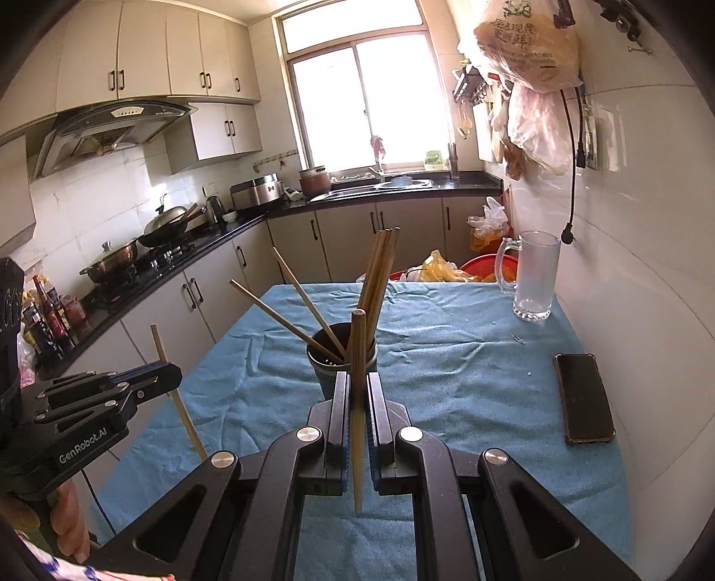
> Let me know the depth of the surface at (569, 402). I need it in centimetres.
About 26.5 cm
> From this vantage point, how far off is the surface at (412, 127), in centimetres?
About 164.9 cm
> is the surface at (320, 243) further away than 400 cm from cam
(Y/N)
N
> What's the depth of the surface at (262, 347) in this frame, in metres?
About 0.502 m
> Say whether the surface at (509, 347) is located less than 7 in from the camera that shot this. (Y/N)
N
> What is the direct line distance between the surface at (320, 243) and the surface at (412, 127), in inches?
About 44.0 in
